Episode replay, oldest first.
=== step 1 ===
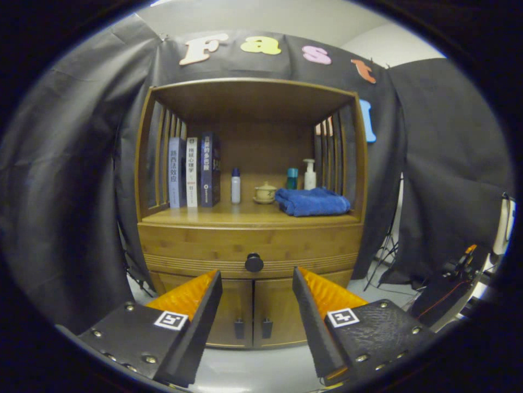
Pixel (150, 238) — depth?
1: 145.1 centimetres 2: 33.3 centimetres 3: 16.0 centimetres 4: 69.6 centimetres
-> 2
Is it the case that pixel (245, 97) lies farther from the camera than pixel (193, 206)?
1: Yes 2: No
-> 2
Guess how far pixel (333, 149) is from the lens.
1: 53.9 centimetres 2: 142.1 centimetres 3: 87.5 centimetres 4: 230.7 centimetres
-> 1
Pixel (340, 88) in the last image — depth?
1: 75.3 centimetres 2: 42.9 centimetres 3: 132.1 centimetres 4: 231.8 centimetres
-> 1
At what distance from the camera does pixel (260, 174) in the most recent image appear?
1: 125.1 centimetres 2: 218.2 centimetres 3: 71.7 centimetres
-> 3
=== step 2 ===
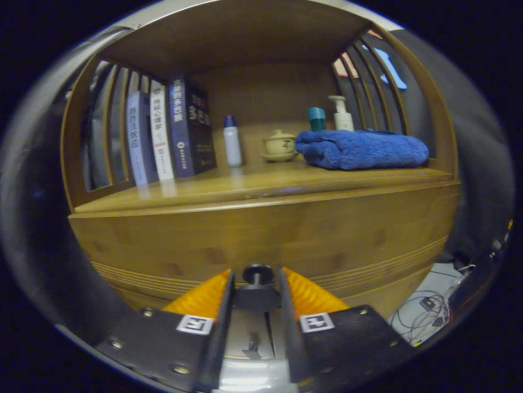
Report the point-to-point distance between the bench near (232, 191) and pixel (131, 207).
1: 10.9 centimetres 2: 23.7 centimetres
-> 1
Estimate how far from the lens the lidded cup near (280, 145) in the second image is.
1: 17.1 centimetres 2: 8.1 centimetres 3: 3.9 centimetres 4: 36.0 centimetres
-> 4
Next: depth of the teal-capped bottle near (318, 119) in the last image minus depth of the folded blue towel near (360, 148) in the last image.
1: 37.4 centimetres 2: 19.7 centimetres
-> 2
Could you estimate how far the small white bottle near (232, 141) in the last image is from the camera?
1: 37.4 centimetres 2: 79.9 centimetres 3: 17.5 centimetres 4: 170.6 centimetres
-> 1
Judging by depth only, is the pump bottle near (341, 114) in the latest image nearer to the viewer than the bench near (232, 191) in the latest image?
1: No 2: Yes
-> 1
